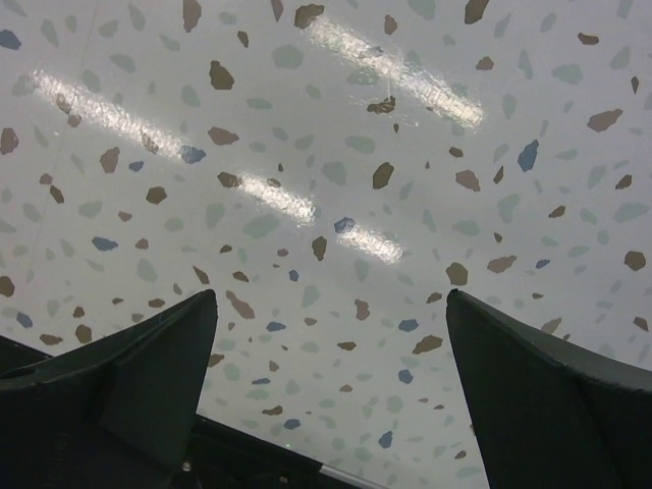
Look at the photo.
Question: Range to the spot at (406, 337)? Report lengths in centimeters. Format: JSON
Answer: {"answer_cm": 33.3}

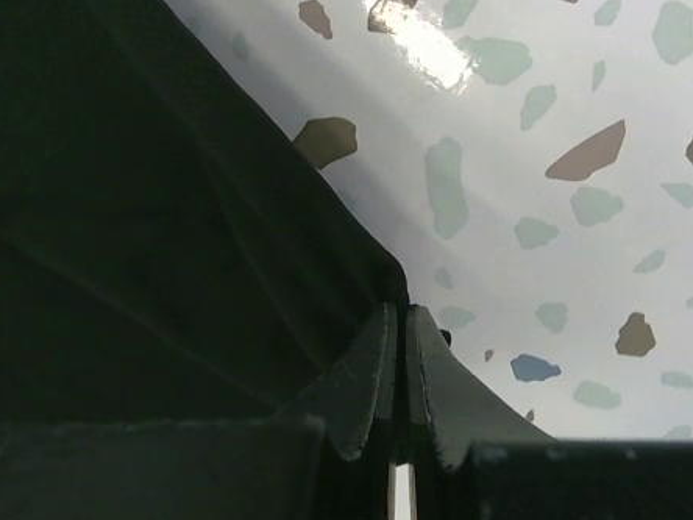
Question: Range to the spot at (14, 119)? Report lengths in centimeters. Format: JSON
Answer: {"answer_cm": 16.6}

